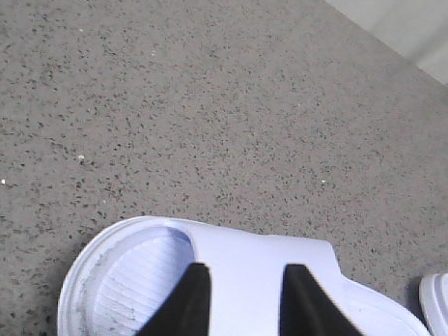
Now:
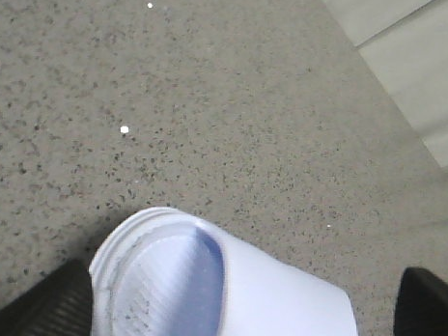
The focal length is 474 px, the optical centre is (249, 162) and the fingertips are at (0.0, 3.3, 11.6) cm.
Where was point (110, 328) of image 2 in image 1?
out of view
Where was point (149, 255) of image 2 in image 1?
[122, 266]
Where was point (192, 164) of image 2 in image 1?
[160, 167]
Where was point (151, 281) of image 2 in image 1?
[130, 289]
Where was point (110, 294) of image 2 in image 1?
[82, 315]
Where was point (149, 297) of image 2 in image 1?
[132, 304]
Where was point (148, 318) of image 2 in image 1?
[135, 323]
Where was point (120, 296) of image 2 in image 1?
[98, 313]
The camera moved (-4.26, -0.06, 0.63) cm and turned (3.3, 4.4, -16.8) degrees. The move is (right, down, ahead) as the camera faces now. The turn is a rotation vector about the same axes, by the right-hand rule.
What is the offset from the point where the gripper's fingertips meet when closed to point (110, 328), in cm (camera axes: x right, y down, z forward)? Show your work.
Match in image 1: out of view, so can't triangulate
Estimated depth ≈ 16.0 cm
Right of the camera = (x - centre x) * depth / focal length = (110 - 249) * 16.0 / 474 = -4.7 cm
Down from the camera = (y - centre y) * depth / focal length = (328 - 162) * 16.0 / 474 = 5.6 cm
From the fingertips = (right, down, depth) - fingertips = (-4.7, 5.6, 16.0) - (0.0, 3.3, 11.6) = (-4.7, 2.3, 4.4) cm
Between the fingers? no
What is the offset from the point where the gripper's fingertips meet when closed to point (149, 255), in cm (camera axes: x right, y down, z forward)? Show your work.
Match in image 1: (122, 266)
Lens distortion: small
With the camera's turn undone = (122, 266) rotated by (-3.3, -4.4, 16.8) degrees = (51, 249)
Parallax in x = 51 - 149 = -98 px
Pixels from centre = 51 - 249 = -198 px
Depth = (focal length * move right - pixels from centre * move ahead) / parallax = (474 * (-4.26) - (-198) * 0.63) / (-98) = (-2019.24 - (-124.74)) / (-98) = -1894.5 / (-98) = 19.3 cm
Right of the camera = (x - centre x) * depth / focal length = (149 - 249) * 19.3 / 474 = -4.1 cm
Down from the camera = (y - centre y) * depth / focal length = (255 - 162) * 19.3 / 474 = 3.8 cm
From the fingertips = (right, down, depth) - fingertips = (-4.1, 3.8, 19.3) - (0.0, 3.3, 11.6) = (-4.1, 0.5, 7.7) cm
Between the fingers? no
